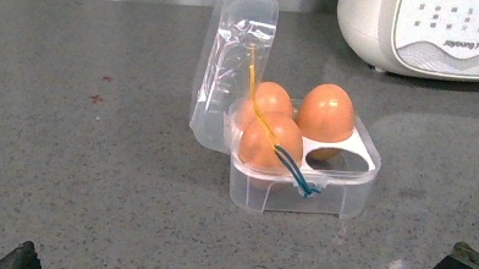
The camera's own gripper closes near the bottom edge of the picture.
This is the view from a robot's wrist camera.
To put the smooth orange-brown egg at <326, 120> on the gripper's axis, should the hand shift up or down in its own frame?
down
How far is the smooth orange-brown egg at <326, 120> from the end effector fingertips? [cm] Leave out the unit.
26.5
